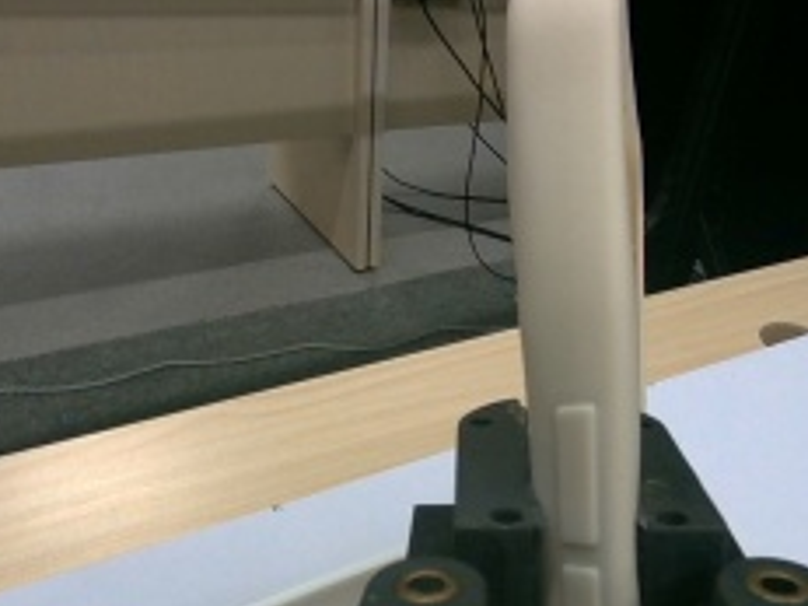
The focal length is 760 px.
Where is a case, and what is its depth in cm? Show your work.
Location: (575, 257)
Opposite edges: (531, 414), (643, 411)
Size in pixels = sqrt((643 - 531)^2 + (414 - 411)^2) = 112 px
True size: about 1.2 cm
Distance = focal length * true size / size in pixels = 760 * 1.2 / 112 = 8.1 cm
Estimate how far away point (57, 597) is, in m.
0.254
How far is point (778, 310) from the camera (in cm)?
51.7
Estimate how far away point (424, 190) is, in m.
2.099
